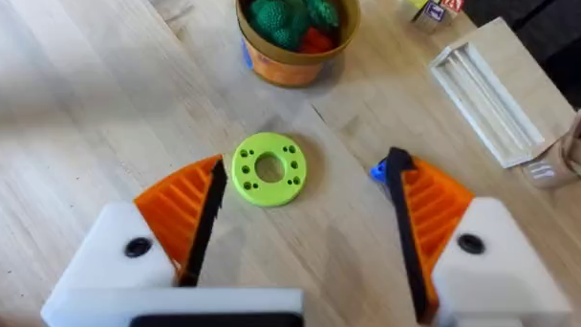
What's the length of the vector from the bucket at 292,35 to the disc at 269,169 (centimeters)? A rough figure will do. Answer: Best guess: 16 cm.
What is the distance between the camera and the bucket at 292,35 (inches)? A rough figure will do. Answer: Looks like 15 in.
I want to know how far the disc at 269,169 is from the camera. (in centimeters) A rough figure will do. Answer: Around 43 cm.
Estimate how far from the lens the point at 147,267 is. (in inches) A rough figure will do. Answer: Looks like 4 in.
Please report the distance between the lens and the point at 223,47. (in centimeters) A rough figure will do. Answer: Its depth is about 48 cm.
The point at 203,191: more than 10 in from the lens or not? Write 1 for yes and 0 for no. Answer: 0
